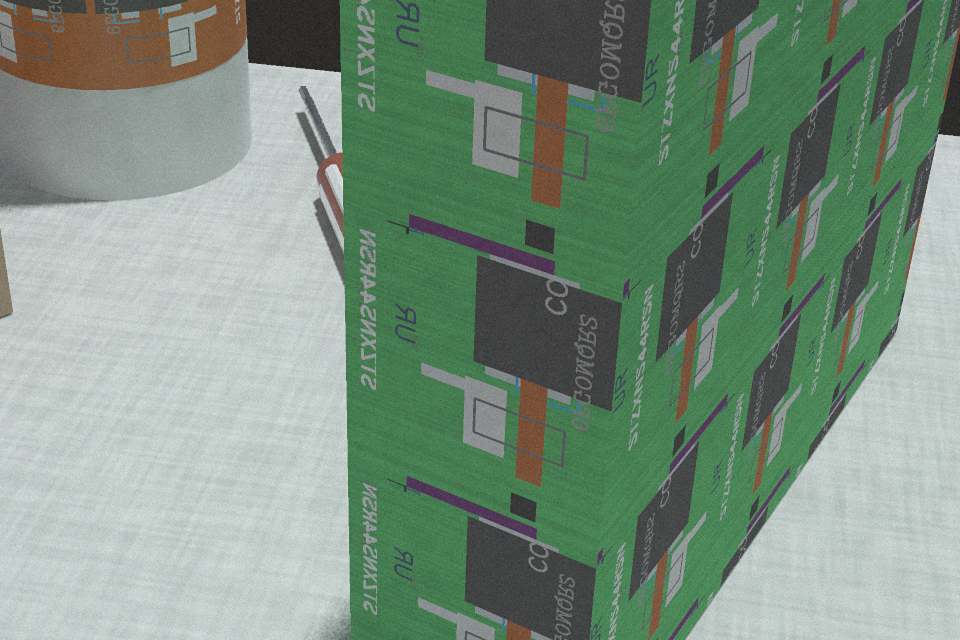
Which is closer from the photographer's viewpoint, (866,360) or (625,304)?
(625,304)

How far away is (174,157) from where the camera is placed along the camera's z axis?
522 millimetres

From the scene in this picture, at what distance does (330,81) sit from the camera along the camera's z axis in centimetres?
60.8

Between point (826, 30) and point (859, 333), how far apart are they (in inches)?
5.32

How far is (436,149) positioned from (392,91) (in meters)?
0.01

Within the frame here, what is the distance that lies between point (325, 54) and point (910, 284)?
0.53m

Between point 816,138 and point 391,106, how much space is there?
4.22 inches

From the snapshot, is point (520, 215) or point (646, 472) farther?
point (646, 472)

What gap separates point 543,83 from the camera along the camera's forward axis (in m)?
0.24

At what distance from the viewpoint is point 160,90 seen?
1.666 feet

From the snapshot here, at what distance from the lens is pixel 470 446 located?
0.29 meters

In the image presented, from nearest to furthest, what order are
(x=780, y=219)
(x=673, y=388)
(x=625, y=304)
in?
1. (x=625, y=304)
2. (x=673, y=388)
3. (x=780, y=219)

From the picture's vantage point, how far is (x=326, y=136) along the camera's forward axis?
544 millimetres

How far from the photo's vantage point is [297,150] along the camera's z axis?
558mm

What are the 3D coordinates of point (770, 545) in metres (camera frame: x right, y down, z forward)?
(0.072, 0.056, 0.389)

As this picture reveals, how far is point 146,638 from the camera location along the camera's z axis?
0.35 m

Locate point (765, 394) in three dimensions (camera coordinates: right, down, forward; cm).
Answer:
(6.4, 1.7, 35.5)

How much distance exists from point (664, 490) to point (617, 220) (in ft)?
0.26

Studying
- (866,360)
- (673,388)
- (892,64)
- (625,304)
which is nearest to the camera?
(625,304)

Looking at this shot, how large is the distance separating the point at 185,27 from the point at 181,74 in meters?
0.02

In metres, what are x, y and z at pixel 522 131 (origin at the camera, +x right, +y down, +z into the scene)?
(0.007, -0.030, 0.249)

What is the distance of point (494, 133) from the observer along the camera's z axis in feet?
0.83

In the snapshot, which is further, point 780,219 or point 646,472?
point 780,219
